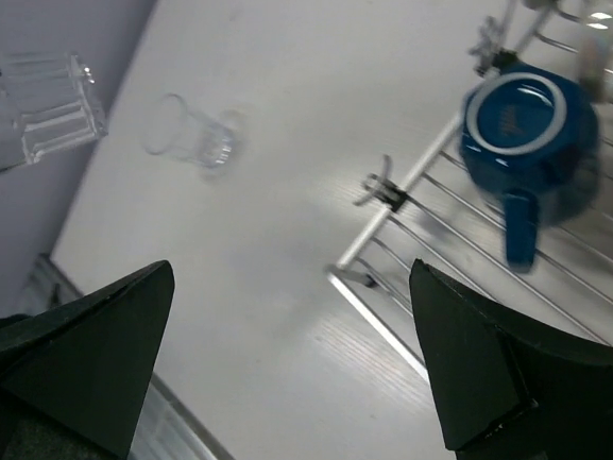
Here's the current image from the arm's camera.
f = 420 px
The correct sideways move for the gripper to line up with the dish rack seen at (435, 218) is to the right.
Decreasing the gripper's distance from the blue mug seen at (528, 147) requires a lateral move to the right.
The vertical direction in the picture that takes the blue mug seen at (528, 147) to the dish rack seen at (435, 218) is down.
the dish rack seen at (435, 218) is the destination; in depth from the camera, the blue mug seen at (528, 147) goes farther
